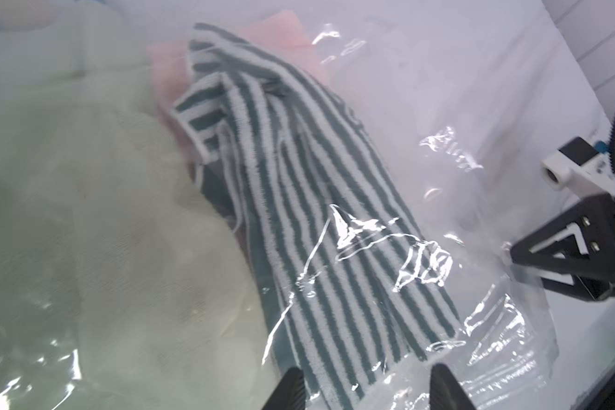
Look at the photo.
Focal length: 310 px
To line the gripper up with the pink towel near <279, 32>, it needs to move 7.8 centimeters left.
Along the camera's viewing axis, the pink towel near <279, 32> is 33.9 centimeters out.
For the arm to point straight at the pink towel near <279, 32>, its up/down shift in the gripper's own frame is 8.7 centimeters up.
